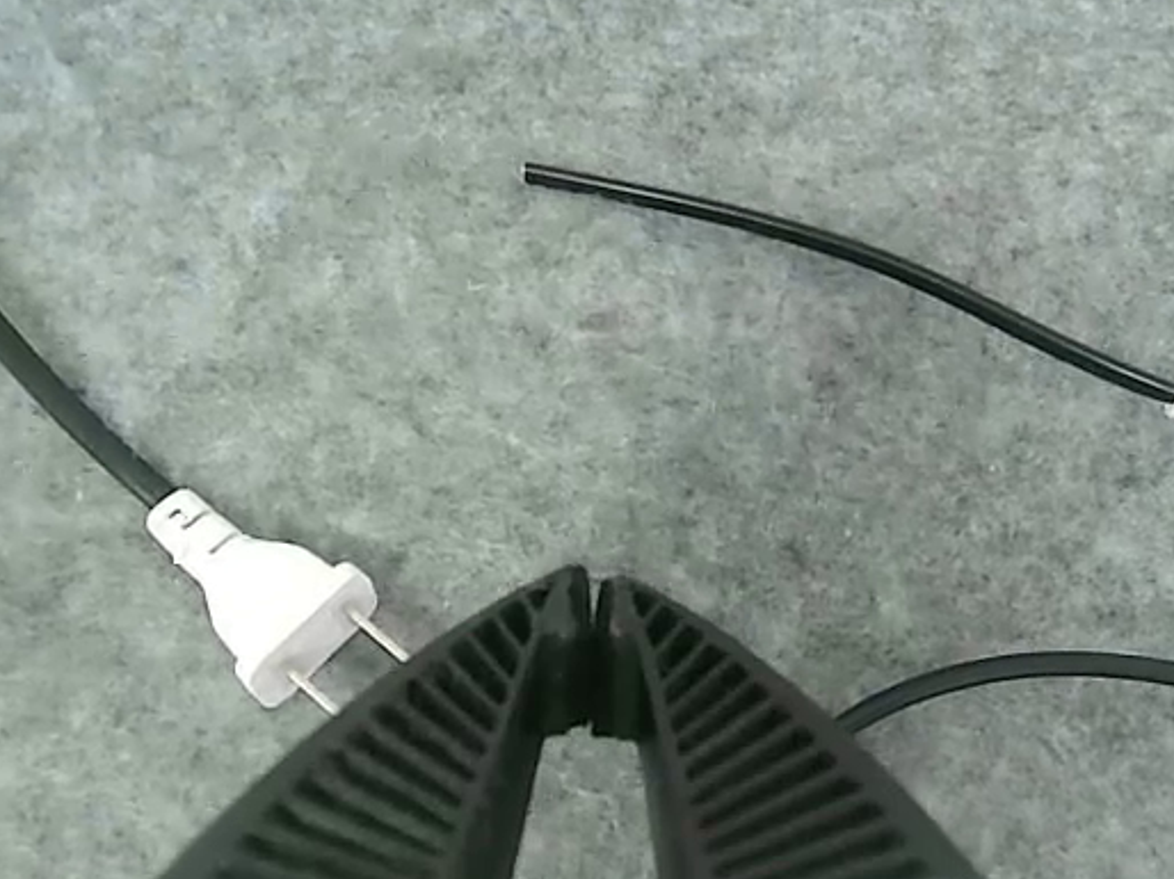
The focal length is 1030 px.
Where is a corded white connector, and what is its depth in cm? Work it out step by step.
Pixel: (286, 608)
Endpoints: (212, 627), (324, 560)
Size in the image = √((324 - 212)² + (627 - 560)²) = 131 px
Actual size ≈ 2.0 cm
Distance = focal length · actual size / size in the image = 1030 · 2.0 / 131 = 15.7 cm
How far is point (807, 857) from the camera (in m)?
0.09
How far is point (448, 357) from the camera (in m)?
0.19
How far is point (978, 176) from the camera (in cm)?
21.1
